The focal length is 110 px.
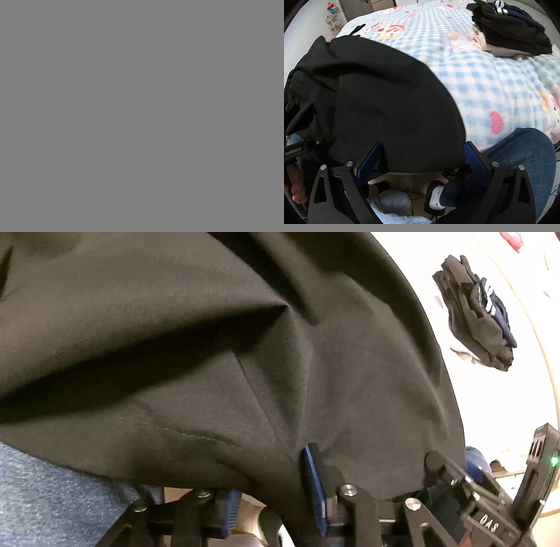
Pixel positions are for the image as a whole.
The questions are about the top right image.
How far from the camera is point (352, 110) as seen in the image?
4.51 inches

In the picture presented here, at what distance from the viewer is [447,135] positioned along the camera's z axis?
0.121 meters

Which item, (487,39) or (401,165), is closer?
(401,165)

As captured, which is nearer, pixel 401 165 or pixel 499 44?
pixel 401 165

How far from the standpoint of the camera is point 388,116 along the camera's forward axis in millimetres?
124

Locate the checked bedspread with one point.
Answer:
[482,82]

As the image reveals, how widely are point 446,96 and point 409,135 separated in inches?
2.87

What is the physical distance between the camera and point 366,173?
0.221 feet

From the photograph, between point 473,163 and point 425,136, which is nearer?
point 473,163

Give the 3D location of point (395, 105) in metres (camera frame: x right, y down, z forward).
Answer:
(-0.032, -0.010, 0.130)

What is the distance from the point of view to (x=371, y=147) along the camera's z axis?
0.090m

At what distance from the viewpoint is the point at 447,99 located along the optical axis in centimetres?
14.1

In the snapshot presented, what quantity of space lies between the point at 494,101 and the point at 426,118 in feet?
0.348

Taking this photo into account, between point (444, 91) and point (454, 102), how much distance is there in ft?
0.073

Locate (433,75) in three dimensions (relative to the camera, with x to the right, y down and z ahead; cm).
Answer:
(1.8, -5.8, 15.5)

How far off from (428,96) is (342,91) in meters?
0.120

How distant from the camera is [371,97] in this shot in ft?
0.401

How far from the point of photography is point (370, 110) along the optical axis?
12.0cm
